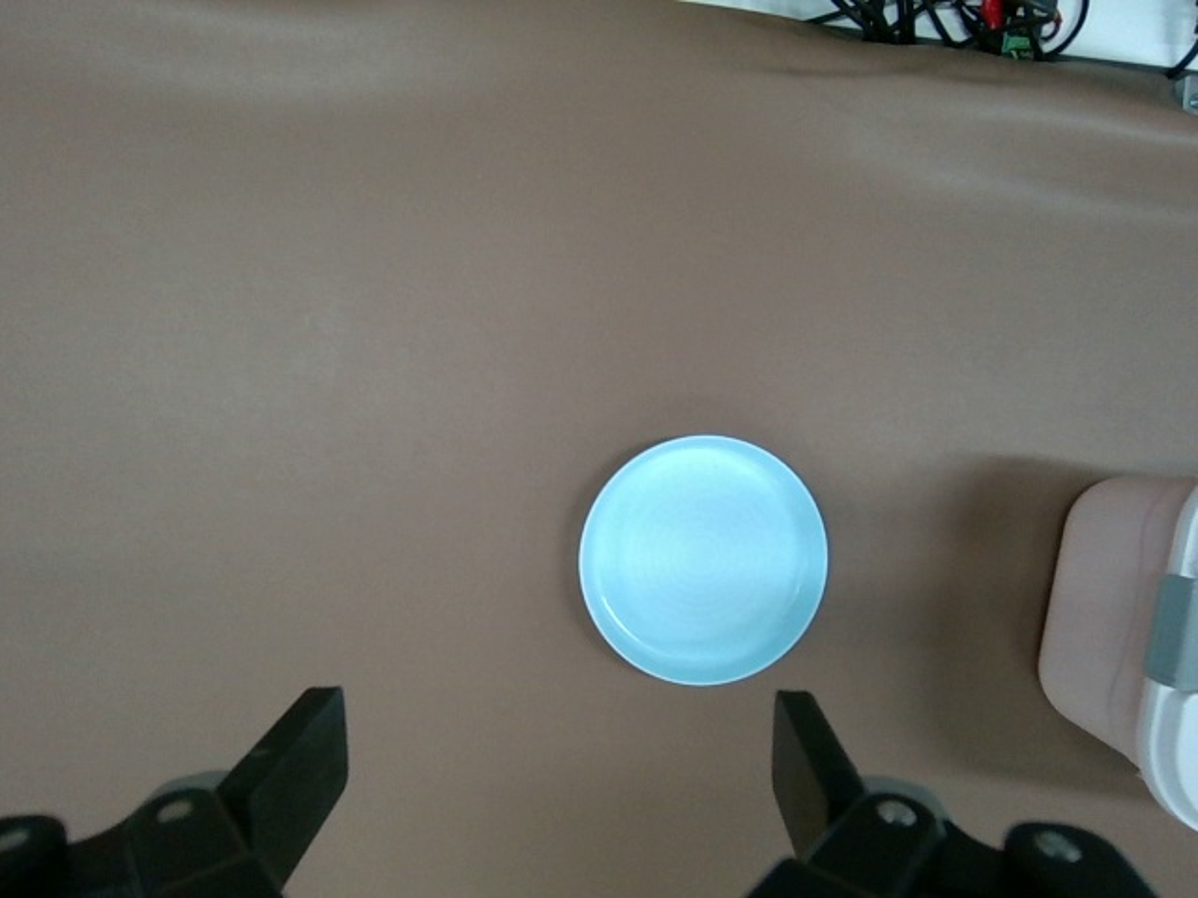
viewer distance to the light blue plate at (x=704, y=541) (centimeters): 55.0
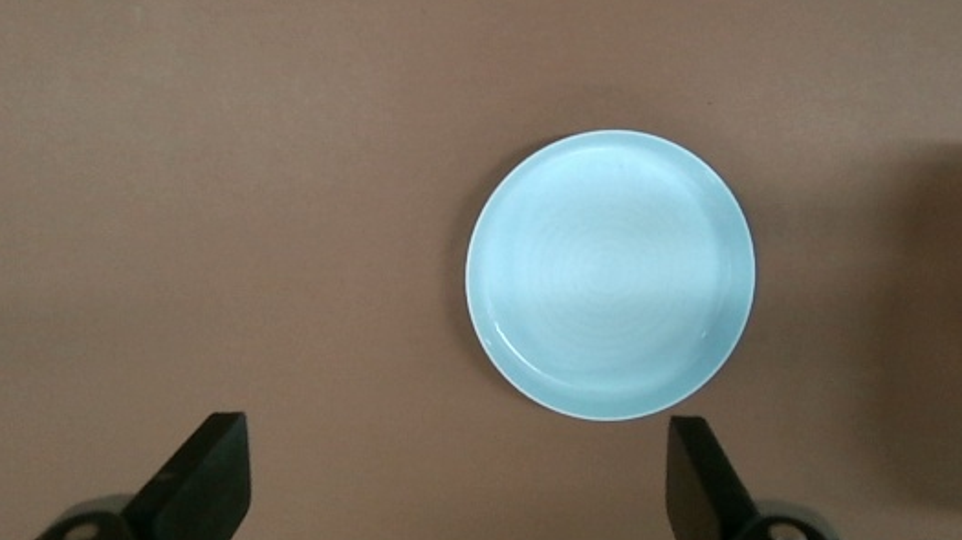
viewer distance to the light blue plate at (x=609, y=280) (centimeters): 46.4
